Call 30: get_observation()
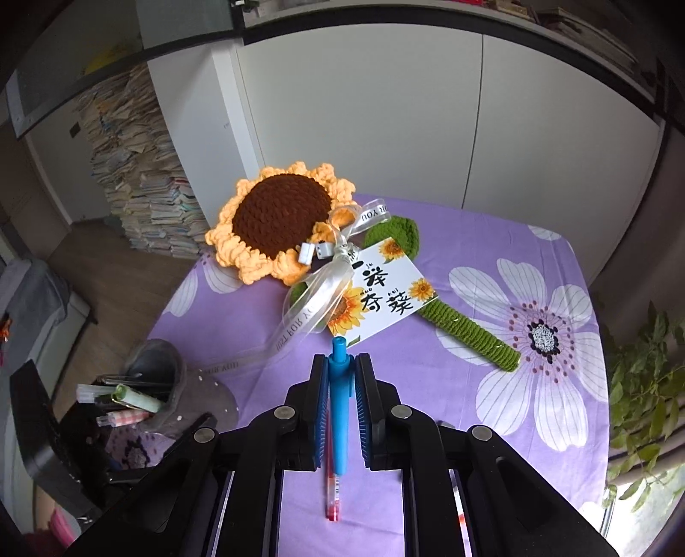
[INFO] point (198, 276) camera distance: 13.5 inches.
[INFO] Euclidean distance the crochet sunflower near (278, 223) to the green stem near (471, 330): 9.3 inches.
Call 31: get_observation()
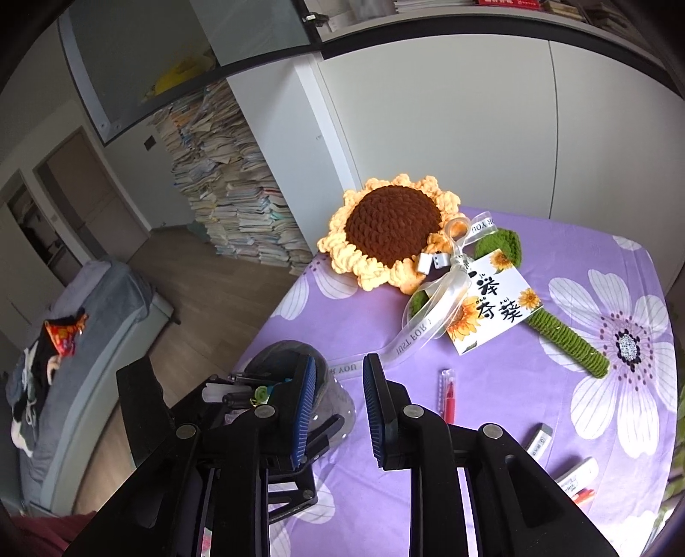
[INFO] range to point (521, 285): 9.4 inches.
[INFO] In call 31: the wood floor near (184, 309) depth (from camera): 55.5 inches.
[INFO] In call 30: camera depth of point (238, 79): 17.3 inches.
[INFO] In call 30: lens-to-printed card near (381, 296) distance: 10.2 inches.
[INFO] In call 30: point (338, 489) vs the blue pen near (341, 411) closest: The blue pen near (341, 411).
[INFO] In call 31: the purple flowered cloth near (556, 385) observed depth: 7.3 inches.
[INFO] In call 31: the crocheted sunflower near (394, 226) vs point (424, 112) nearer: The crocheted sunflower near (394, 226).
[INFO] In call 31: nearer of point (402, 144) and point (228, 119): Point (402, 144).
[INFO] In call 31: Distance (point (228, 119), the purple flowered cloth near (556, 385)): 42.3 inches.
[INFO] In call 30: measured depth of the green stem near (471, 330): 9.1 inches.
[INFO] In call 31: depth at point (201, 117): 30.8 inches.
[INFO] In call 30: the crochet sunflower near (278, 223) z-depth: 11.5 inches.
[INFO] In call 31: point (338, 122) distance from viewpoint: 22.7 inches.
